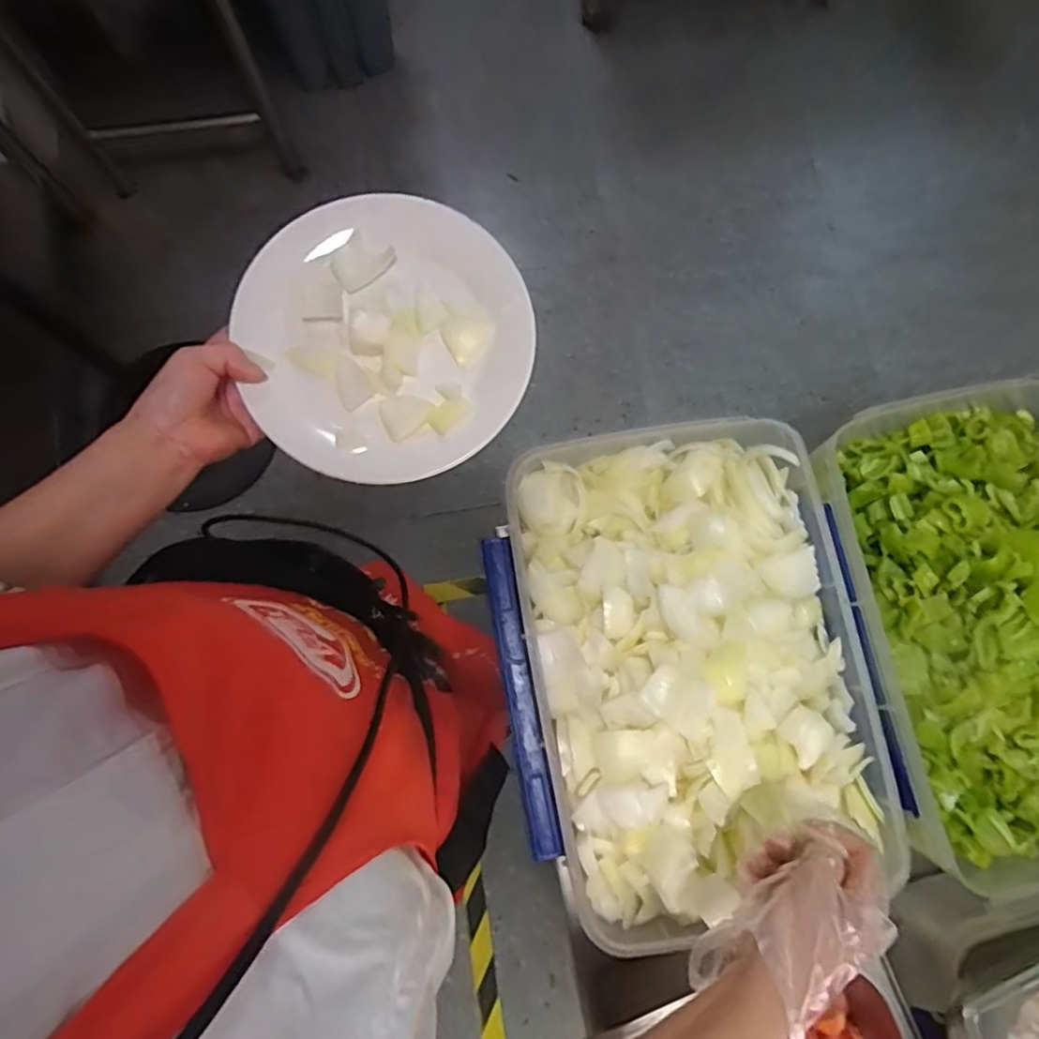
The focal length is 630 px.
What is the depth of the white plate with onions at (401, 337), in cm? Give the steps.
Endpoints: (228, 333), (537, 333)
True size: about 25.0 cm
Apparent size = 537 - 228 = 309 px
Depth = focal length * true size / apparent size = 630 * 25.0 / 309 = 51.0 cm
